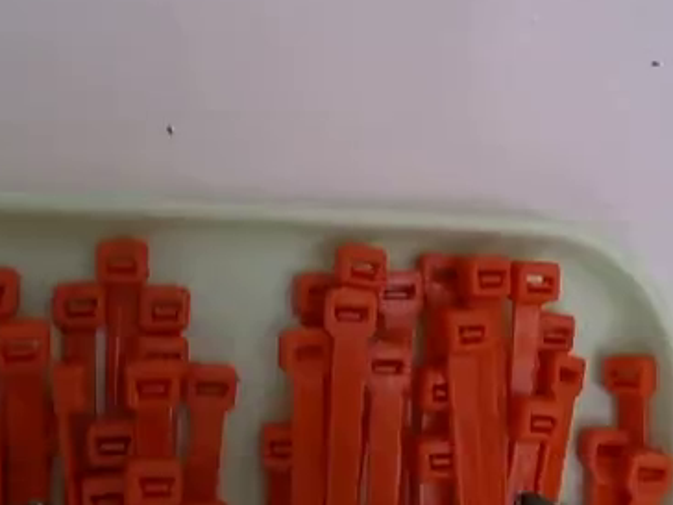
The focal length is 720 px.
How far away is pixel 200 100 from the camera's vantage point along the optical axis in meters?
0.145

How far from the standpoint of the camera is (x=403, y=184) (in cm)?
15.5

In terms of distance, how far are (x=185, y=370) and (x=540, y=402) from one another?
0.228 feet

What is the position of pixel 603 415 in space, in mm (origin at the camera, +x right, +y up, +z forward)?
(57, -35, 158)

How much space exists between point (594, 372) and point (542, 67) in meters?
0.069

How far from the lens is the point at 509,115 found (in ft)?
0.538

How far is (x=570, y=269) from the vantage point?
15.6cm

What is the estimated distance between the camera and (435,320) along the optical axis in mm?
143

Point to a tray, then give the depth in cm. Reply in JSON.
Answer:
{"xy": [228, 235], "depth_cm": 13.9}

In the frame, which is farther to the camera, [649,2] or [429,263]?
[649,2]

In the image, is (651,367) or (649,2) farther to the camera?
(649,2)

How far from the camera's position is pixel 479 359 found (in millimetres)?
143

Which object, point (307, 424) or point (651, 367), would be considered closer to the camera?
point (307, 424)

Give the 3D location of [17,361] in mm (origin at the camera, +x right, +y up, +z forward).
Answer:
(-55, -19, 119)

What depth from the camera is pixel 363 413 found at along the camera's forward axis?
0.455ft

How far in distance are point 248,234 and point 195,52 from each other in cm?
3.9

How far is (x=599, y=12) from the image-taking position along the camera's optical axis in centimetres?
17.4

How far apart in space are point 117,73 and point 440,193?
0.234ft
